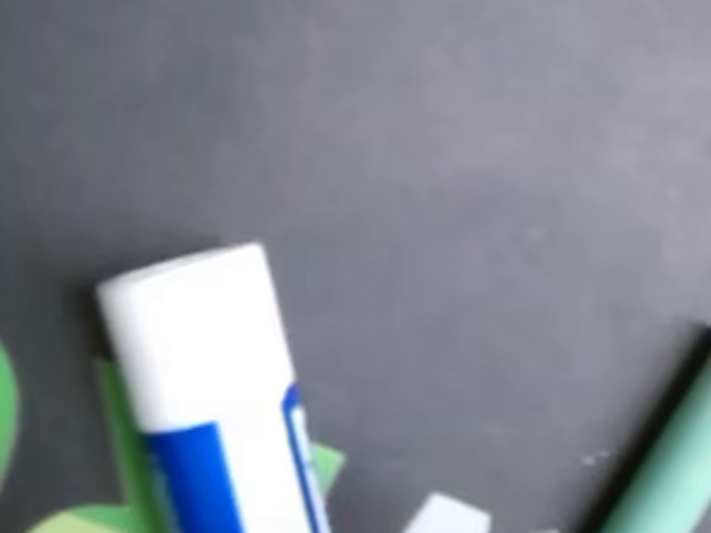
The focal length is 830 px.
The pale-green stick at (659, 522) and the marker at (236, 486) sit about 5.6cm from each other.
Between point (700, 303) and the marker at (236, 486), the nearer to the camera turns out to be the marker at (236, 486).
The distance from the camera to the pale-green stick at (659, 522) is 11.1cm.
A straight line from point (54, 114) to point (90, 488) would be 4.7cm long.
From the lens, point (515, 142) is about 11.4cm away.
